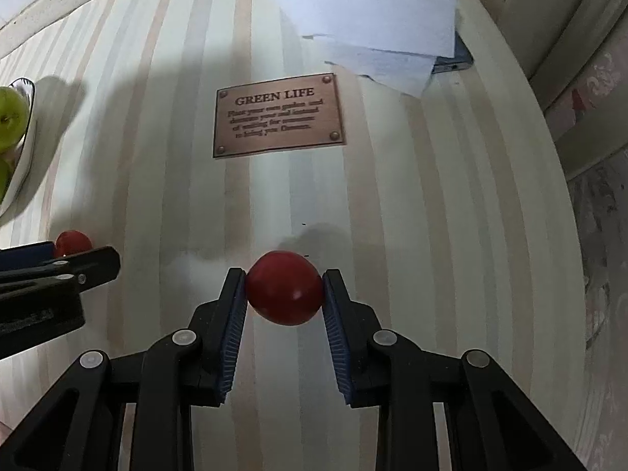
Operator: If you slide a card upward over the picture from the bottom, which of the small red fruit at <284, 287> or the brown plaque disappears later?
Robot: the brown plaque
Operator: If this photo were flipped upside down, would the small red fruit at <284, 287> appear below the brown plaque?
Robot: no
Operator: If someone said the small red fruit at <284, 287> is farther from the camera than the brown plaque, would they be right or wrong?
Robot: wrong
Operator: If a photographer sorted just the small red fruit at <284, 287> and the brown plaque into near and far layers, would the brown plaque go in the background or the foreground?
Robot: the background
Operator: Should a planner that only sees the left half of the picture be able to grasp the fruit plate at <19, 157>?
Robot: yes
